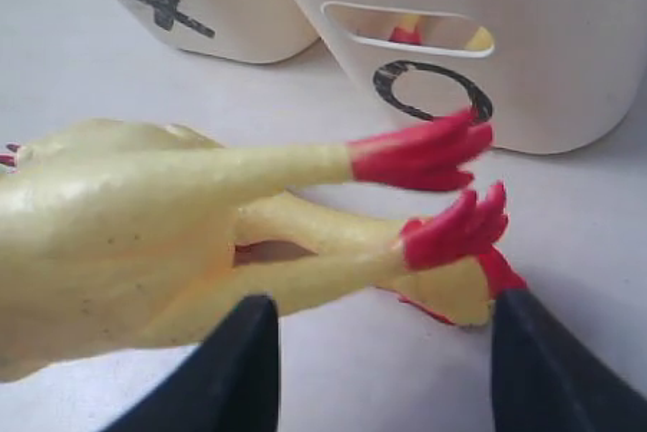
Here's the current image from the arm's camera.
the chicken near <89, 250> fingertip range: 0.11m.
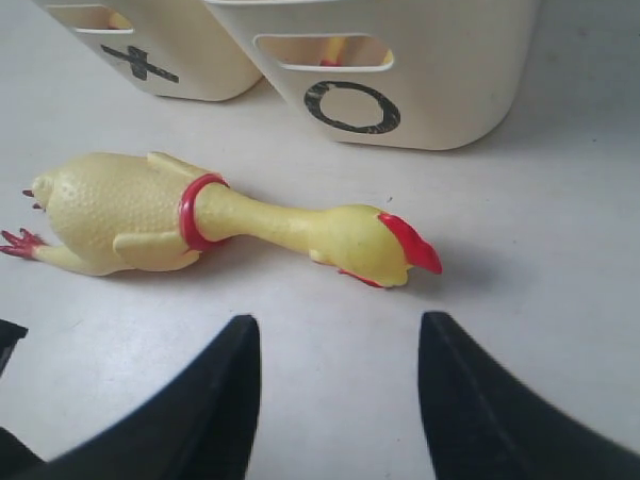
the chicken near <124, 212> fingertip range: 0.26m.
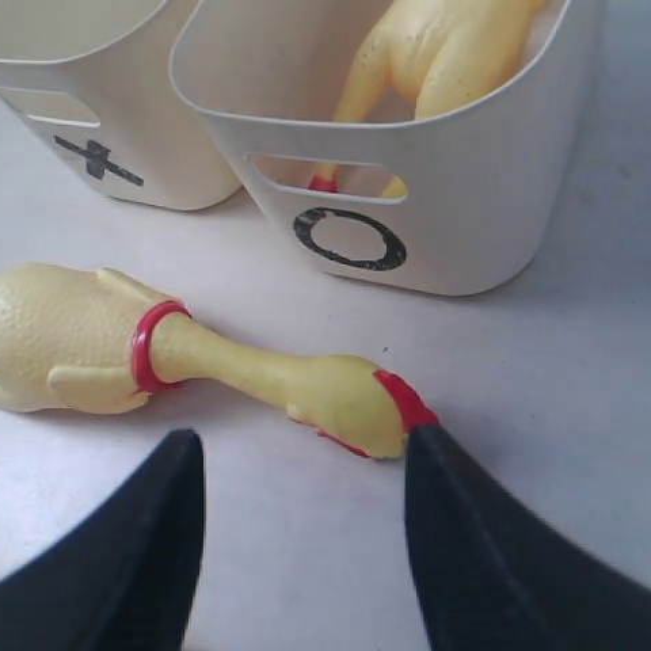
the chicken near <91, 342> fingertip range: 0.27m.
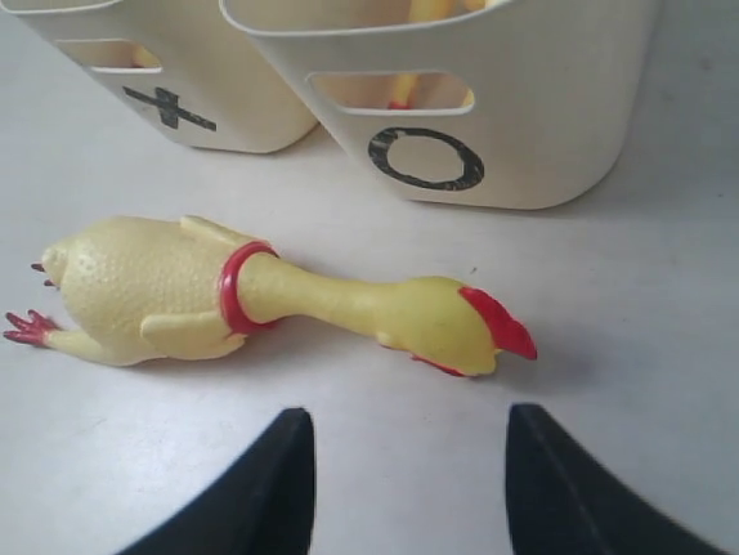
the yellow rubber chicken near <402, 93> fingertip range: 0.30m.
